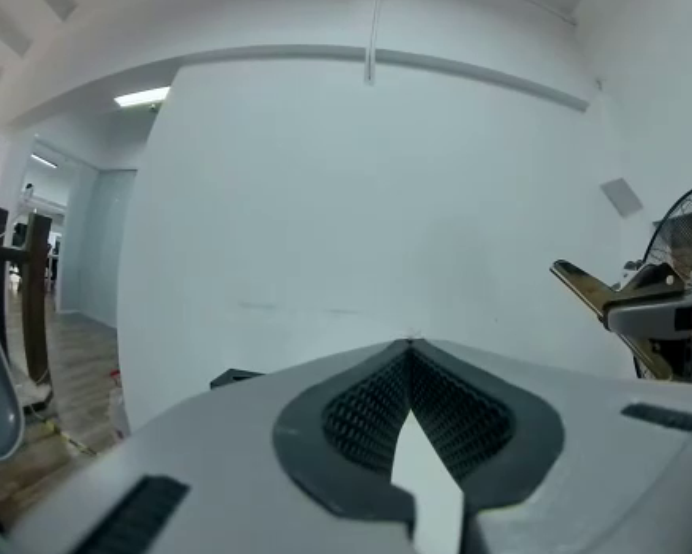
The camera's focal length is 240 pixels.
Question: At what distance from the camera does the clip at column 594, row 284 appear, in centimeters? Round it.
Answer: ~16 centimeters

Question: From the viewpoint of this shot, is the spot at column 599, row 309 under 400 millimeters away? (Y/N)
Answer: Y

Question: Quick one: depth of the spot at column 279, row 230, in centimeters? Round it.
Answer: ~85 centimeters

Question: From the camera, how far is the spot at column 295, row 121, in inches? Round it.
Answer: ~33 inches

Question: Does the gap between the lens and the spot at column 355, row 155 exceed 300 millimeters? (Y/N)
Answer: Y

